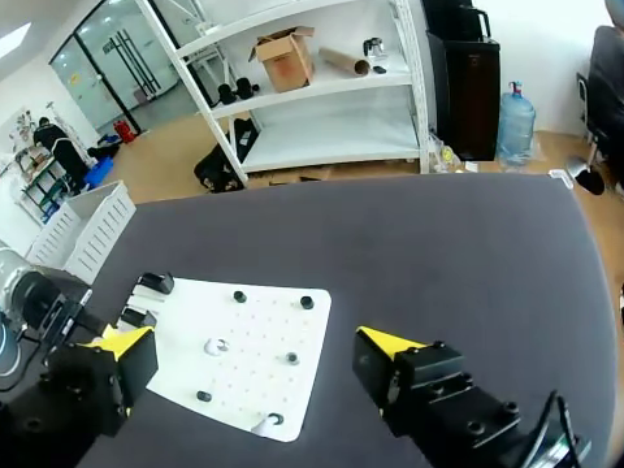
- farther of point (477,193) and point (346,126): point (346,126)
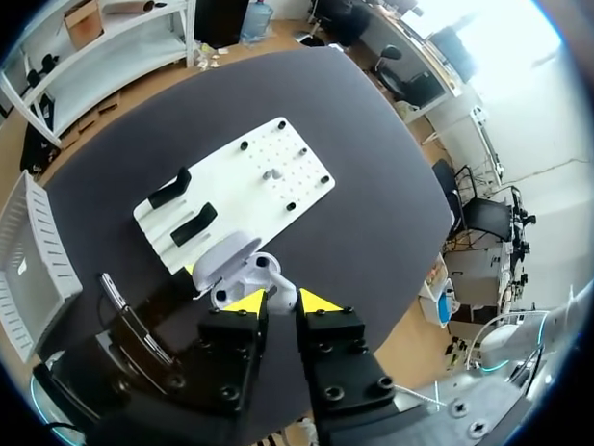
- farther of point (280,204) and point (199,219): point (280,204)
